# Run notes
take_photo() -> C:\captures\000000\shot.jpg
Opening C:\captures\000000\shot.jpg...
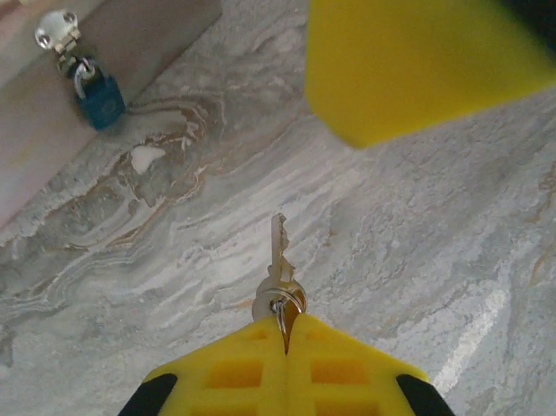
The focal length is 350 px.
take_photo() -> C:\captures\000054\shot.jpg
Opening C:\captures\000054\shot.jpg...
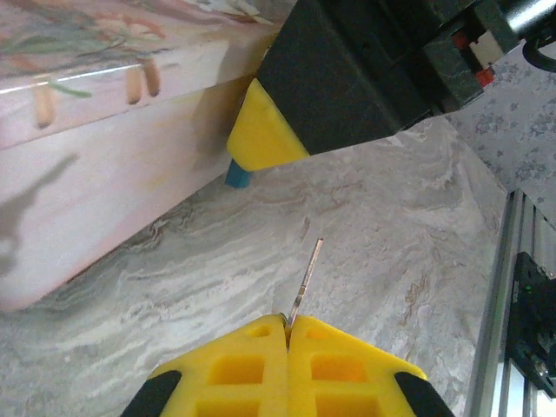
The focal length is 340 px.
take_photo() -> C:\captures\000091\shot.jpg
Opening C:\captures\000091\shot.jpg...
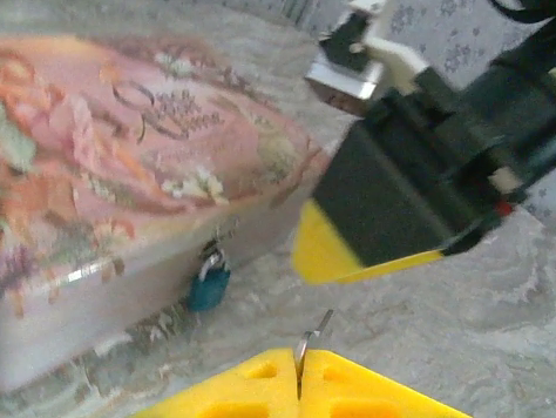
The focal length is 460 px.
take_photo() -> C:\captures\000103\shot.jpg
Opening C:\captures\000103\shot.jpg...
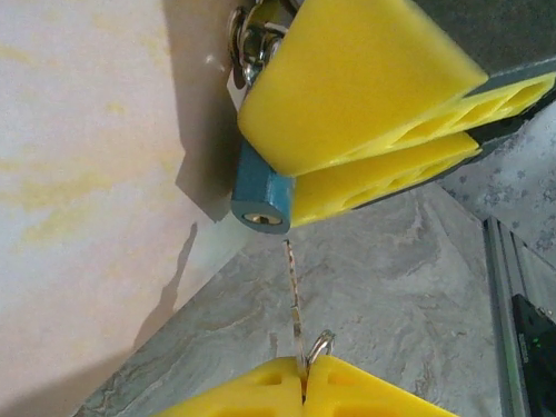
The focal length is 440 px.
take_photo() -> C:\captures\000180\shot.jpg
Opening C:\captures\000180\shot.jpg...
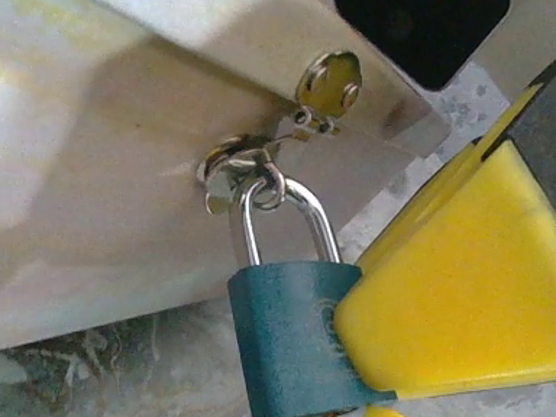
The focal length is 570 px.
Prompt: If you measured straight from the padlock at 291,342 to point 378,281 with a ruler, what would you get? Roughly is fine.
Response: That's roughly 15 mm.

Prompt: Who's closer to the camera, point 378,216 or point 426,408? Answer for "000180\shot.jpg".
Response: Point 426,408 is closer.

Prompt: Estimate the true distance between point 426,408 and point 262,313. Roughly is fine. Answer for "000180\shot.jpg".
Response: That's roughly 252 mm.

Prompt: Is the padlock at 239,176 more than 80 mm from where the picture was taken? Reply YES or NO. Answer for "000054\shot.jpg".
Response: YES.

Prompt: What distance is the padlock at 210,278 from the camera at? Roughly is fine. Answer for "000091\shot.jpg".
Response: Around 277 mm.

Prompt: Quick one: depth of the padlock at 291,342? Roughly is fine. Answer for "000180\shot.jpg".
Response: 82 mm, roughly.

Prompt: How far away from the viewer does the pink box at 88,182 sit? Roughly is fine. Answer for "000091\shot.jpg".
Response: About 226 mm.

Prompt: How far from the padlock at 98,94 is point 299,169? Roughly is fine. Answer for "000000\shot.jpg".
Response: Looks like 123 mm.

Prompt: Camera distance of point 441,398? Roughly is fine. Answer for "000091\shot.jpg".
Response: Its depth is about 338 mm.

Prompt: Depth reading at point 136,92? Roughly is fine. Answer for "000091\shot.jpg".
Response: Around 298 mm.

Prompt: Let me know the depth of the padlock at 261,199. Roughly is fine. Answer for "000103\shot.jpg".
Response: Around 75 mm.

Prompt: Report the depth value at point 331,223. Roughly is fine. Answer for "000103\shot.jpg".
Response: Somewhere near 399 mm.

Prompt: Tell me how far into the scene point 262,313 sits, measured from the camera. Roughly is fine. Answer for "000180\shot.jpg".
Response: Approximately 83 mm.

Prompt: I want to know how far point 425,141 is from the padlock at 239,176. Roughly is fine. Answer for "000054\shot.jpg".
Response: roughly 429 mm

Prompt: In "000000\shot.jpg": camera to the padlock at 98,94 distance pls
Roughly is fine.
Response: Looks like 191 mm.

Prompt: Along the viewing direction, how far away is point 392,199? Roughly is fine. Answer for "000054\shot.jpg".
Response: Depth: 370 mm.

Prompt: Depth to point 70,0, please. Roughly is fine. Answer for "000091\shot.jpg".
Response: Roughly 528 mm from the viewpoint.

